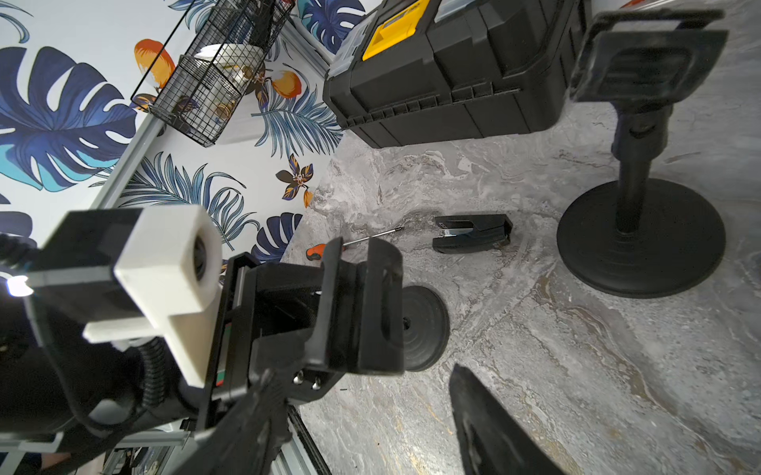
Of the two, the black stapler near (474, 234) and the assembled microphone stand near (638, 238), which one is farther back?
The black stapler.
